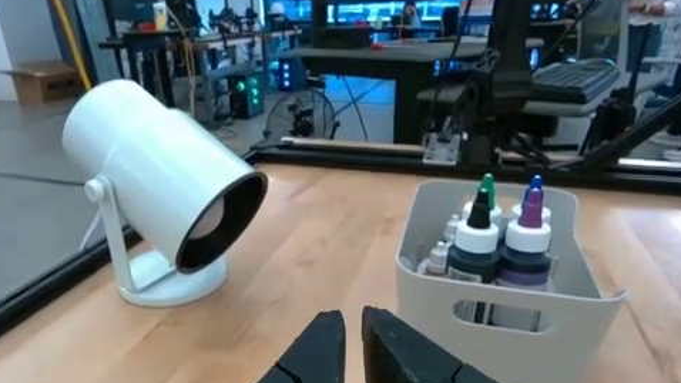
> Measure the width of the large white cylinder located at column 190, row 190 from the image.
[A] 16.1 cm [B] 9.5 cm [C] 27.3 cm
[B] 9.5 cm
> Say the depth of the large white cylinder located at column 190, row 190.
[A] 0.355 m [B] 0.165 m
[A] 0.355 m
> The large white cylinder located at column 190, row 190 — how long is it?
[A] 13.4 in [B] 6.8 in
[B] 6.8 in
